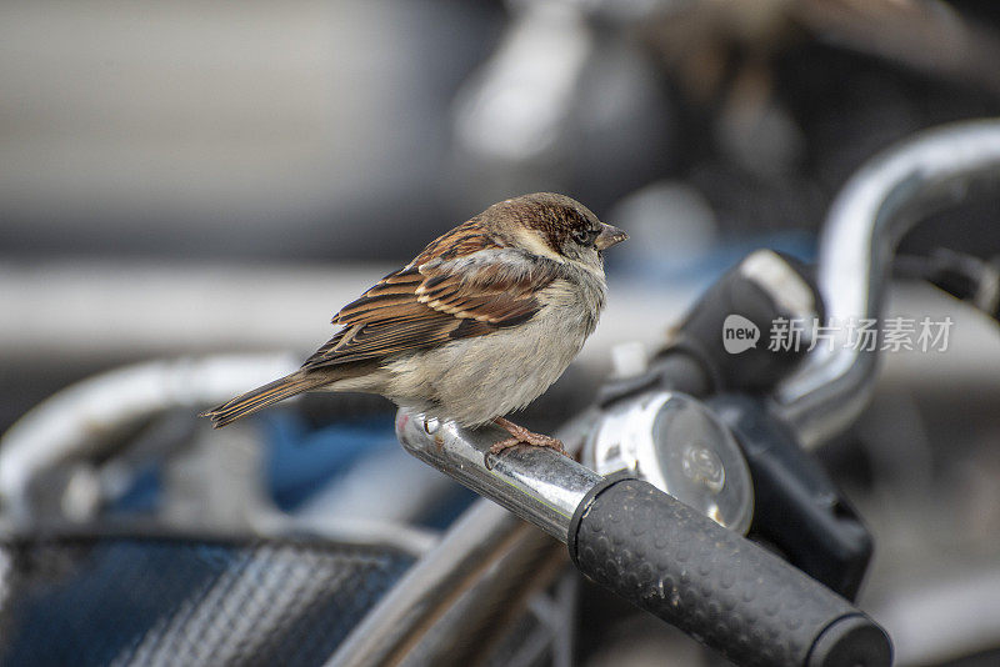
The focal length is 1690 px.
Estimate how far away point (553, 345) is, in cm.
54.5
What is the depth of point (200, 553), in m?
0.69
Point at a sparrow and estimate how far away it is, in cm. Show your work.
Location: (469, 320)
Edge pixels: (214, 425), (626, 237)
Span in the image = sqrt((626 - 214)**2 + (425 - 237)**2) = 453 px
Physical span ~ 14.6 cm
Depth = focal length * physical span / span in the image = 1690 * 14.6 / 453 = 54.5 cm
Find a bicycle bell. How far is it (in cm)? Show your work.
Location: (675, 454)
Edge pixels: (603, 414), (753, 497)
Span in the image = sqrt((753 - 603)**2 + (497 - 414)**2) = 171 px
Physical span ~ 5.0 cm
Depth = focal length * physical span / span in the image = 1690 * 5.0 / 171 = 49.4 cm
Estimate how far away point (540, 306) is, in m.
0.54
